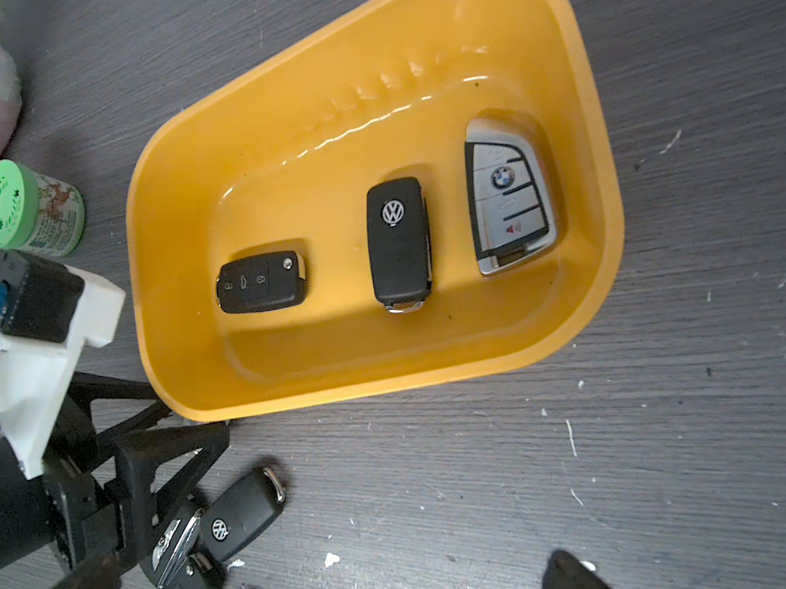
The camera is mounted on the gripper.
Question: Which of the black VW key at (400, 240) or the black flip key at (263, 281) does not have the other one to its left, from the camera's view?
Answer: The black flip key

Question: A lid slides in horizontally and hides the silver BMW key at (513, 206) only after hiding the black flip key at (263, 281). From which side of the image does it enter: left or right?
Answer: Left

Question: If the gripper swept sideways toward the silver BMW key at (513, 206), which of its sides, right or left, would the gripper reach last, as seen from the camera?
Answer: Right

